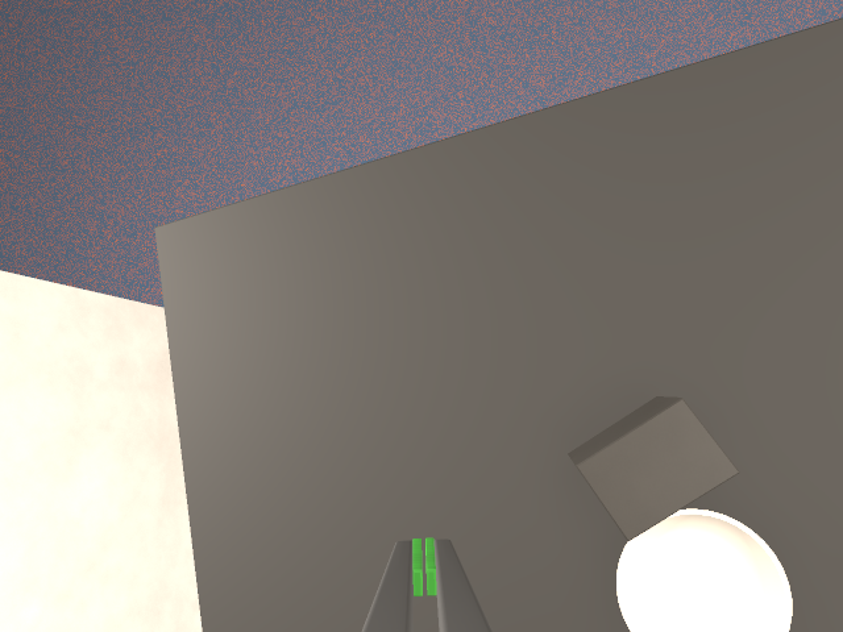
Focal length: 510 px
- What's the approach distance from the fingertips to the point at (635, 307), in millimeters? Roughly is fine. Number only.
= 202
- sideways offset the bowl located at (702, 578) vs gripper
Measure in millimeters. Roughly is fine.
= 172 right
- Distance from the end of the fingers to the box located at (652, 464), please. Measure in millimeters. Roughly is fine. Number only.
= 179
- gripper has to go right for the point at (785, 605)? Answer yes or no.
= Yes
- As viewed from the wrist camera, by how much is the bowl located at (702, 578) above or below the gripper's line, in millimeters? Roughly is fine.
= 111 down
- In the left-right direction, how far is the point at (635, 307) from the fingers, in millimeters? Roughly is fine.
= 146 right
